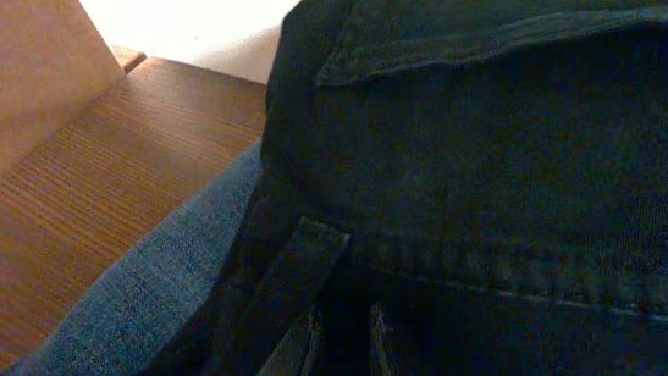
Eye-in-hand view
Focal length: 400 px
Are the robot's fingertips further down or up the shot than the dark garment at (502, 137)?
The robot's fingertips are further down in the shot.
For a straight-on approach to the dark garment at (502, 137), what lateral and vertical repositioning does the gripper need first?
The offset is 33 mm right and 44 mm up.
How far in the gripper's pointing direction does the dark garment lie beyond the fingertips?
Approximately 10 mm.
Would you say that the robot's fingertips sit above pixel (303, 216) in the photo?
No.
